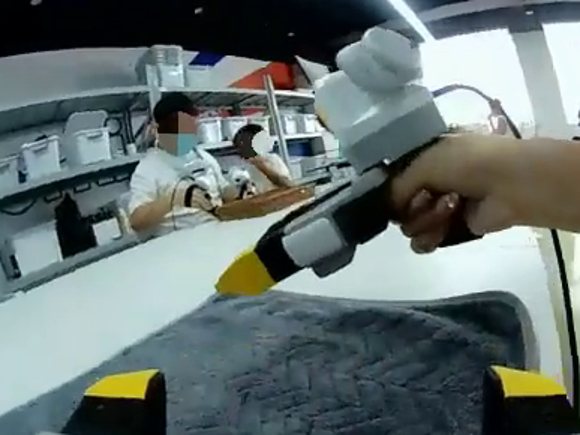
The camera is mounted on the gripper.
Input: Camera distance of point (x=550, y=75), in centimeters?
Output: Roughly 327.3 cm
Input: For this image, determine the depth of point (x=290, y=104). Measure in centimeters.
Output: Roughly 432.8 cm
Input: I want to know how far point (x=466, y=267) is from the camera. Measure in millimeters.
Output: Roughly 299 mm
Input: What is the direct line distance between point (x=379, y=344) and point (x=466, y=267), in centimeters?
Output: Roughly 16.0 cm
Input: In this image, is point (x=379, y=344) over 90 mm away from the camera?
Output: Yep
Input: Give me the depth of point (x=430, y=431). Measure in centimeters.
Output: Roughly 11.7 cm
